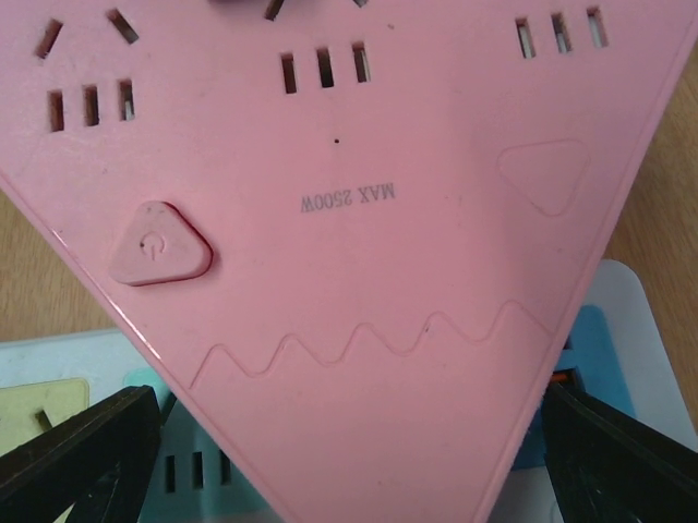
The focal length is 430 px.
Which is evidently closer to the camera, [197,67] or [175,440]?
[197,67]

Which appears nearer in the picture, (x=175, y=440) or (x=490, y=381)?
(x=490, y=381)

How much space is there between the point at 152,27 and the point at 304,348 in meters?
0.066

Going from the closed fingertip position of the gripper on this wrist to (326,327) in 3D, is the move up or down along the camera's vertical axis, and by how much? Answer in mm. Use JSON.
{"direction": "up", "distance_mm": 22}

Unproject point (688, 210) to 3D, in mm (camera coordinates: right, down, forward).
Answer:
(121, -17, 150)

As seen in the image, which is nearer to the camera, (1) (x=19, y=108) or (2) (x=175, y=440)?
(1) (x=19, y=108)

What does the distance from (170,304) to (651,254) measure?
152 mm

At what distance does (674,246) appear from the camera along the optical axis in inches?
5.73

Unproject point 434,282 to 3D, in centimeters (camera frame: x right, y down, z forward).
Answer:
(1.5, 0.4, 7.5)

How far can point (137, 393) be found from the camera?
88 mm

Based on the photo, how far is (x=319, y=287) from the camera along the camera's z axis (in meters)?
0.075

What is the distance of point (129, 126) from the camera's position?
0.078 metres

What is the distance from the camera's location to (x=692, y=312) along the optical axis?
13.8 cm

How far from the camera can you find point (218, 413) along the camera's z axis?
0.072m

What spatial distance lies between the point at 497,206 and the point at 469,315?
0.066 ft

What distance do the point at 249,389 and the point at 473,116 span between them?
6.3 centimetres

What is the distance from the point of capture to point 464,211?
0.076m

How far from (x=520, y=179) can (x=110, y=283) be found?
7.5 centimetres

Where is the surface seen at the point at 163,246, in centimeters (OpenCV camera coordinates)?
(-3.1, -0.2, 7.3)

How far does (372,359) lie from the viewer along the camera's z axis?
7.3cm

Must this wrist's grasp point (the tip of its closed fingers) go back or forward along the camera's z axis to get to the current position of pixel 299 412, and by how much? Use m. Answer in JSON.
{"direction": "back", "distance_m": 0.023}

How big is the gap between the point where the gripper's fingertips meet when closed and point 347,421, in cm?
2.4

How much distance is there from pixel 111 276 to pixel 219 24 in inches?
1.97

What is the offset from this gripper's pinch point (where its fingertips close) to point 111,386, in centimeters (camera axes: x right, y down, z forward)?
(-5.8, -0.2, 0.9)

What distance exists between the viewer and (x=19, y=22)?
0.080 metres
